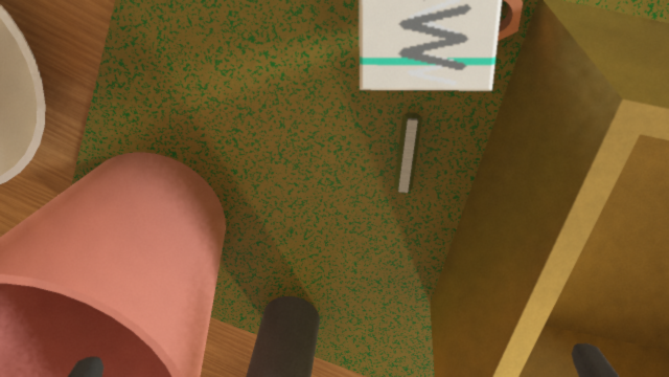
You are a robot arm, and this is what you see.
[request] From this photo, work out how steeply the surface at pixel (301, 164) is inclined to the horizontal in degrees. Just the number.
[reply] 0
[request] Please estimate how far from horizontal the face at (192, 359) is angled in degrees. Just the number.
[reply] 82
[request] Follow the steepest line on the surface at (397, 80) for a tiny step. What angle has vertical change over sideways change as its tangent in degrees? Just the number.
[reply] 0
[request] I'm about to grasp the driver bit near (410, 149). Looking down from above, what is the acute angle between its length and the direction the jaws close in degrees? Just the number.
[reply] 86
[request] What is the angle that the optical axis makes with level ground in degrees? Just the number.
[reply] 59
